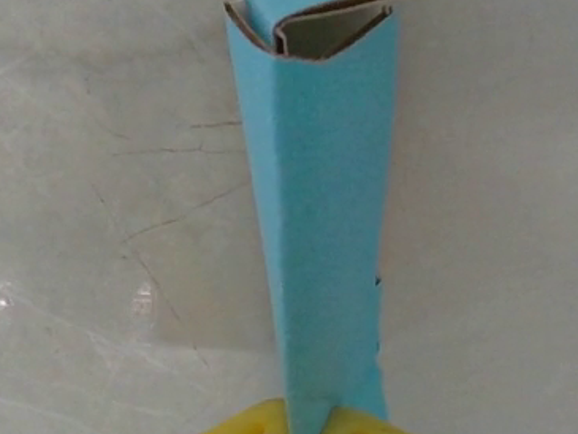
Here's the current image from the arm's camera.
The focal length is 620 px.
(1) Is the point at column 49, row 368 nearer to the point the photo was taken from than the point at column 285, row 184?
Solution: no
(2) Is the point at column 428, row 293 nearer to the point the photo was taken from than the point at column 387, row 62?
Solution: no
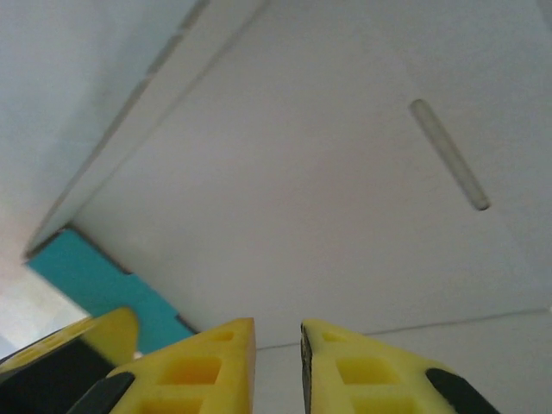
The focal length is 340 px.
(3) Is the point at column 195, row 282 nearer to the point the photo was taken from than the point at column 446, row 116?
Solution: no
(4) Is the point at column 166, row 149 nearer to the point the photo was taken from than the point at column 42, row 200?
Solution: yes
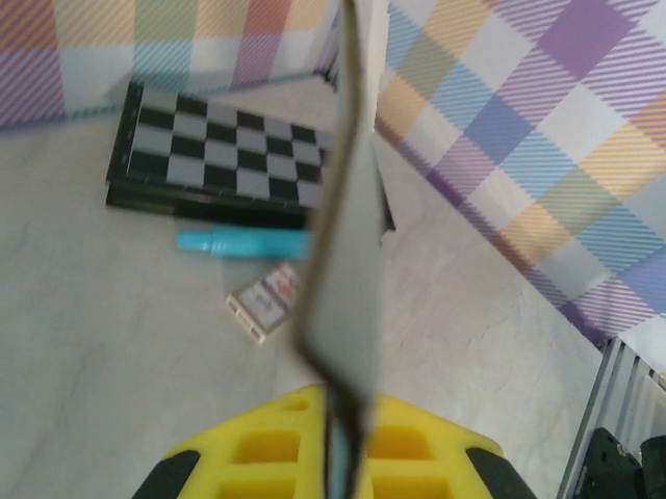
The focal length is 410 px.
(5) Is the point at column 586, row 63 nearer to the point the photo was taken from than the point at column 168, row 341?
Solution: no
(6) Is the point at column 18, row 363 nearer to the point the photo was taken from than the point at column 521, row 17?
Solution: yes
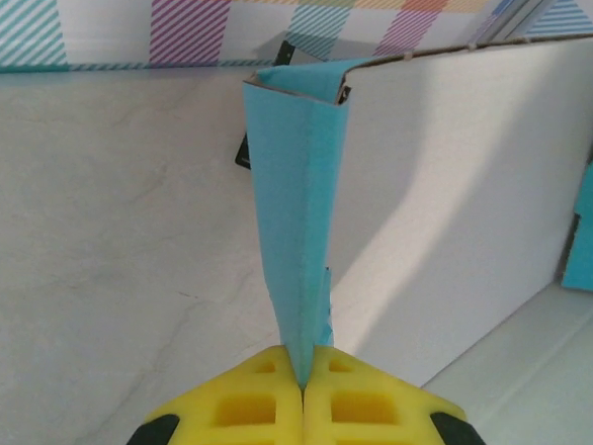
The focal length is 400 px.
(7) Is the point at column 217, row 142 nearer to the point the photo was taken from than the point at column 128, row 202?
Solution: no
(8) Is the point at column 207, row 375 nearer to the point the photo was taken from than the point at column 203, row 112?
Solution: yes
